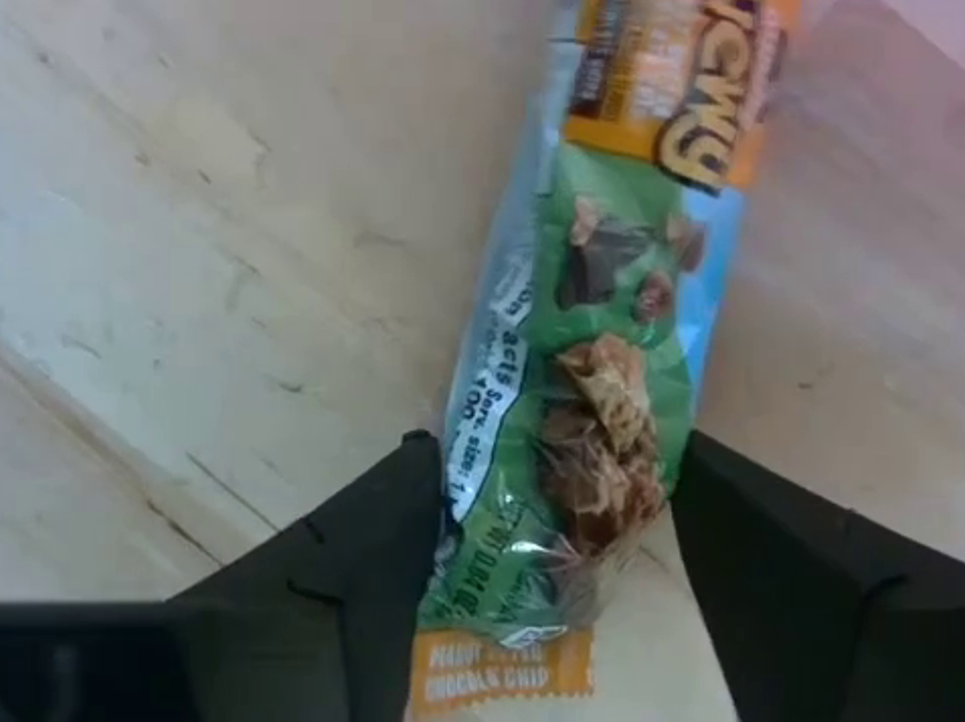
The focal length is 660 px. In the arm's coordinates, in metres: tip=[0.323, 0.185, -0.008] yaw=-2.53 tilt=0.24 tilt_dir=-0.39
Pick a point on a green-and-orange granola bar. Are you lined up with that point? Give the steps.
Green-and-orange granola bar: at (601, 358)
Spot straight below the gripper: (571, 469)
Error right in the image ~ 0.004 m
Error up in the image ~ 0.022 m
Image right, in the arm's axes = (cos(yaw), sin(yaw)) = (cos(-2.53), sin(-2.53)) = (-0.819, -0.574)
Image up, in the arm's axes = (-sin(yaw), cos(yaw)) = (0.574, -0.819)
Move = error right * image right + error up * image up = 0.004 * (-0.819, -0.574) + 0.022 * (0.574, -0.819) = (0.009, -0.020) m
New position = tip + move = (0.323, 0.185) + (0.009, -0.020) = (0.332, 0.165) m
Length of the move = sqrt(0.009**2 + (-0.020)**2) = 0.022 m
Lined up (within 0.02 m)? 0.022 >= 0.02, so no
